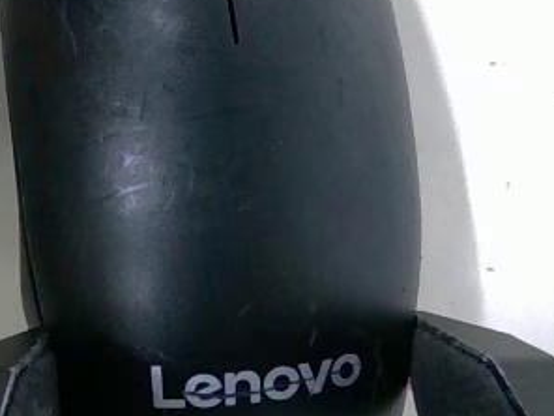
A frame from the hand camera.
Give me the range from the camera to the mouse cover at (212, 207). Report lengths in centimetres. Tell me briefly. It's about 8.6 centimetres away.
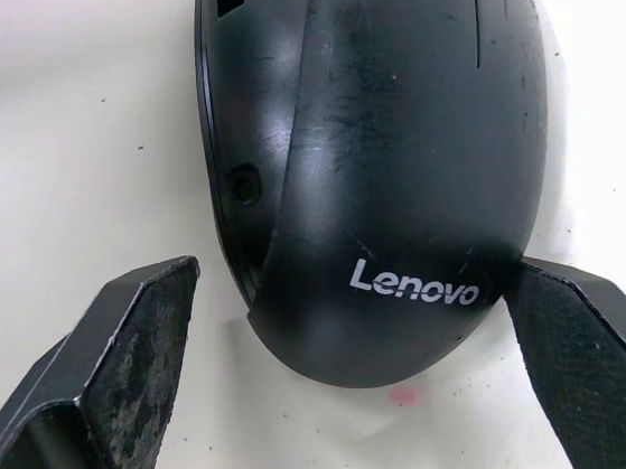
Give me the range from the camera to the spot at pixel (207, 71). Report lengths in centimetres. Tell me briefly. It's about 9.6 centimetres away.
